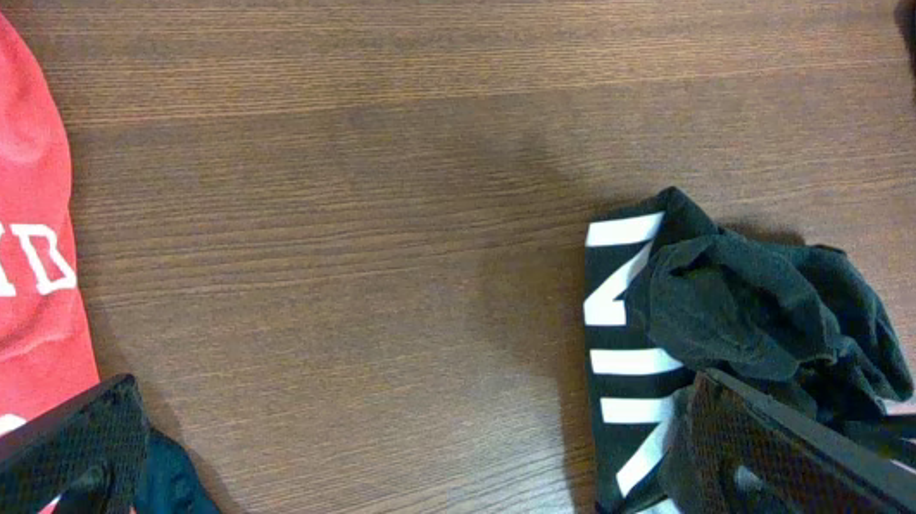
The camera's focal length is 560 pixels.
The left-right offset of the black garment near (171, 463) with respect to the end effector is 13.7 cm left.
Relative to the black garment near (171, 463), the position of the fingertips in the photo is higher.
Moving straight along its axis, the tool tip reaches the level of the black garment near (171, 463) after 14.1 cm.
